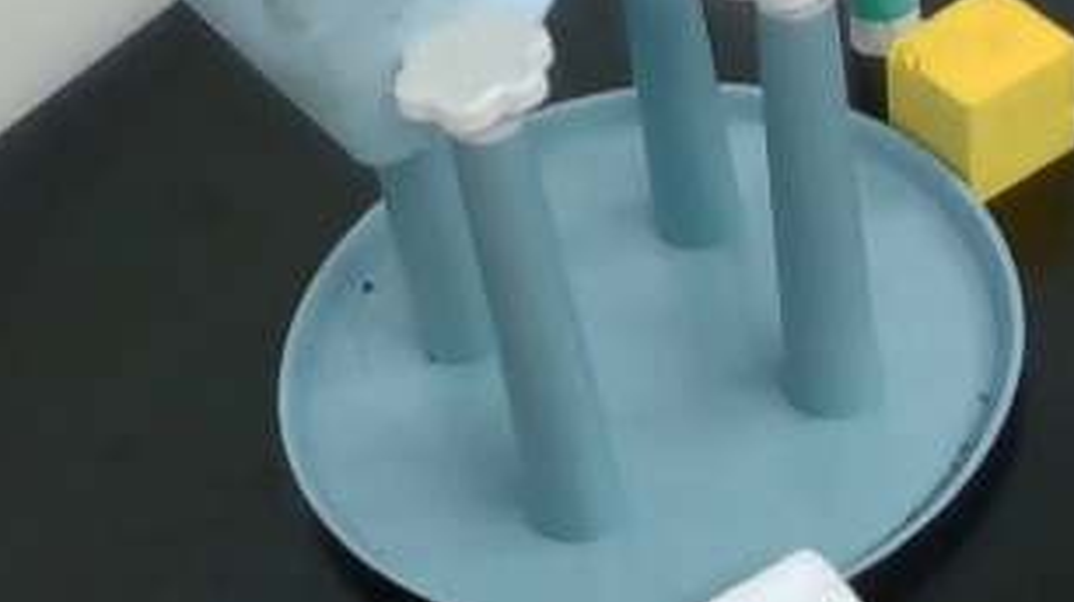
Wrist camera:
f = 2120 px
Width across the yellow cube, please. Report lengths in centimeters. Approximately 5.4 centimeters.
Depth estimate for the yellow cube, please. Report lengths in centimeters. Its depth is about 56.6 centimeters.
